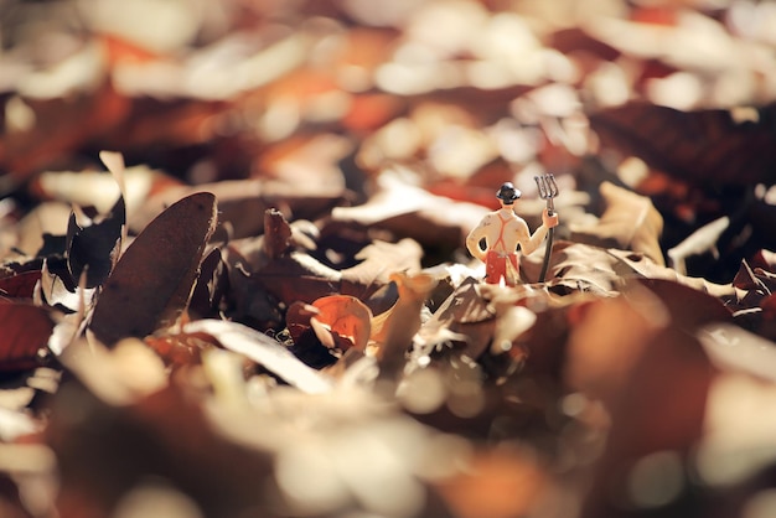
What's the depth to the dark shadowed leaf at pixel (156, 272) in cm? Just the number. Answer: 17.9
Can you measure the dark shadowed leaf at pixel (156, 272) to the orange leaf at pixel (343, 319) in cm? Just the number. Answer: 2.4
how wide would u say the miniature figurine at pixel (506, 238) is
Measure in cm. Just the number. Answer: 1.2
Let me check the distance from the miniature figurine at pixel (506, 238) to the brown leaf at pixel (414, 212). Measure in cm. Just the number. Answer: 4.3
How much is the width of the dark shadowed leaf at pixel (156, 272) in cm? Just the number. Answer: 1.0
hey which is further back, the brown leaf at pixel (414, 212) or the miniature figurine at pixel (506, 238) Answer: brown leaf
